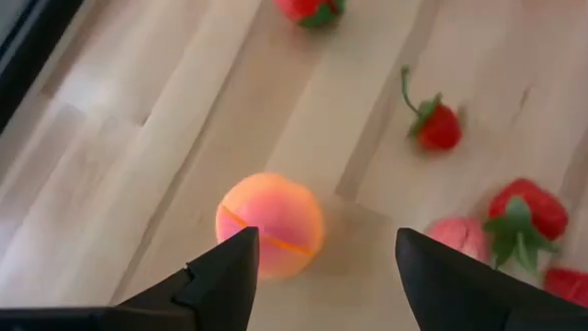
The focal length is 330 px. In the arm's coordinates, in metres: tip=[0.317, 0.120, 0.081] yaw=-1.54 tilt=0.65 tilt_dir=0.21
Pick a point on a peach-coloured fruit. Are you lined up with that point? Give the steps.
Peach-coloured fruit: pixel (271, 223)
Going straight down, the gripper lands at: (336, 257)
Gap right in the image ≈ -0.029 m
Gap up in the image ≈ 0.013 m
Image right, in the arm's axes = (cos(yaw), sin(yaw)) = (cos(-1.54), sin(-1.54)) = (0.031, -1.000)
Image up, in the arm's axes = (-sin(yaw), cos(yaw)) = (1.000, 0.031)
Move = gap right × image right + gap up × image up = -0.029 × (0.031, -1.000) + 0.013 × (1.000, 0.031) = (0.012, 0.029) m
Target = tip + move = (0.317, 0.120) + (0.012, 0.029) = (0.329, 0.149) m
Distance to move = √(0.012² + 0.029²) = 0.031 m
Lined up (within 0.02 m)? 0.031 ≥ 0.02, so no
